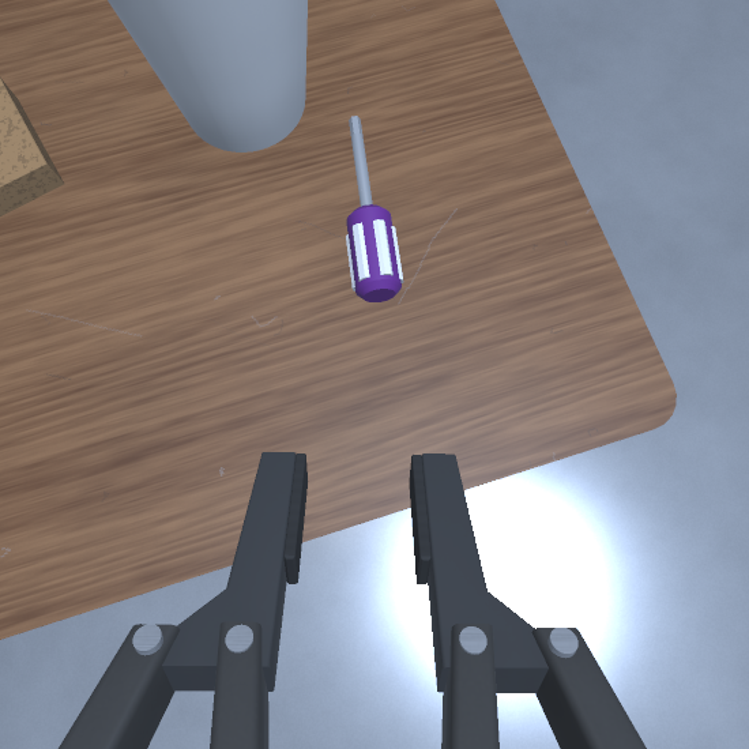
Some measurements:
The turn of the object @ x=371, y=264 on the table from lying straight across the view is 83 deg.
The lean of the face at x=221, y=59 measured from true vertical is 7 deg.
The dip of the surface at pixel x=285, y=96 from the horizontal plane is 83 deg.
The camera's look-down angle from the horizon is 74 deg.
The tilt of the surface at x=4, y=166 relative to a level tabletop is 0 deg.
